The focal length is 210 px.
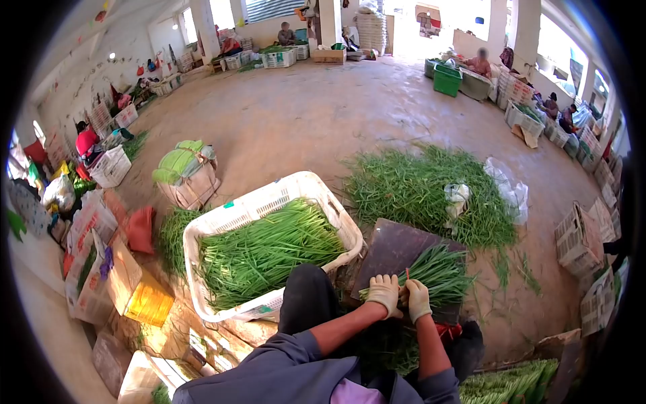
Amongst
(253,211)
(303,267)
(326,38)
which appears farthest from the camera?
(326,38)

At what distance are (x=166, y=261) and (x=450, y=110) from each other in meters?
3.264

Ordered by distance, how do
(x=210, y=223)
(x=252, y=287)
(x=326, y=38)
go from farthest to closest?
(x=326, y=38)
(x=210, y=223)
(x=252, y=287)

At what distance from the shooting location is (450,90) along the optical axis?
2.230 m

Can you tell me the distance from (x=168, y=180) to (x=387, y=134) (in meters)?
1.755

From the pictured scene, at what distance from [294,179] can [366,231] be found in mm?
500

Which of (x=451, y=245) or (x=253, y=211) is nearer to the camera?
(x=451, y=245)

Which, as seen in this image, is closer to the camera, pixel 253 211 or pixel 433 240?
pixel 433 240

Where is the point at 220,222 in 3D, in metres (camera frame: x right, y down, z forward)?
(-0.466, 0.089, 0.879)

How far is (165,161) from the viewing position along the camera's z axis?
3.489 ft

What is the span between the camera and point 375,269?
2.375 feet

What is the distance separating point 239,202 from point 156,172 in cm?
79.5

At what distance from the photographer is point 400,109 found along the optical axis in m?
1.985

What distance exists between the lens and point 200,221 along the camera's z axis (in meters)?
0.829

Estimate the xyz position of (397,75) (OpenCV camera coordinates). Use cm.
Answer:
(125.0, -210.0, 275.5)

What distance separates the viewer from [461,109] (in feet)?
6.987

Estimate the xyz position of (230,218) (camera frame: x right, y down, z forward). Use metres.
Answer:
(-0.422, 0.070, 0.899)

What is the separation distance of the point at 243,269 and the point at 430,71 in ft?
12.748

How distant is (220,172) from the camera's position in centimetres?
152.8

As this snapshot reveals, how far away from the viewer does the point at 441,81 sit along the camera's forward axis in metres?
2.124

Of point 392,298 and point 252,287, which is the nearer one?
point 392,298

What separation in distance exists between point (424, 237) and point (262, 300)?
685mm

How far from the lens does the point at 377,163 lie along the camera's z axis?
142.5cm
